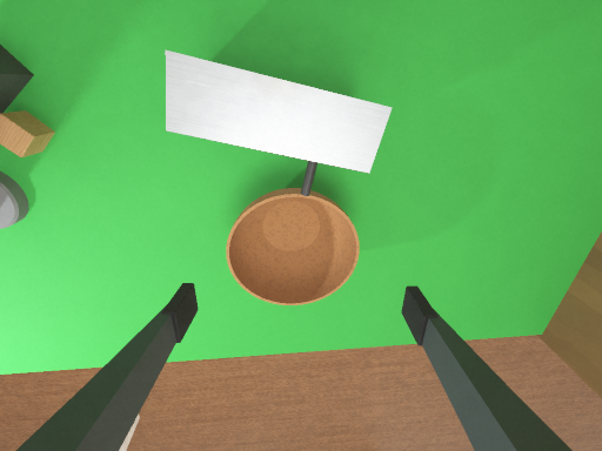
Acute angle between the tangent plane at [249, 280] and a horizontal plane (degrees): 81
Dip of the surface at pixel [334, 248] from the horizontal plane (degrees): 58
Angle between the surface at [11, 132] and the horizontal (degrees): 0
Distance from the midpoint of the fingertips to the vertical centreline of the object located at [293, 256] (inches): 4
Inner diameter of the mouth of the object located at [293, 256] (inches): 7
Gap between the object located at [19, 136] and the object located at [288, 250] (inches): 10
